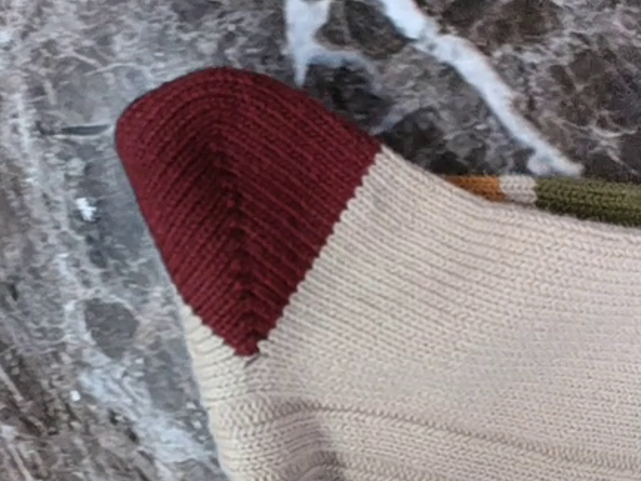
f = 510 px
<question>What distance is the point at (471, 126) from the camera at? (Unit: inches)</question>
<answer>Around 3.4in.</answer>
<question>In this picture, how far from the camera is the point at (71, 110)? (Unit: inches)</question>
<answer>Its depth is about 4.4in.</answer>
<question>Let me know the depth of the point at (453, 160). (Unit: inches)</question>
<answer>Looks like 3.5in.</answer>
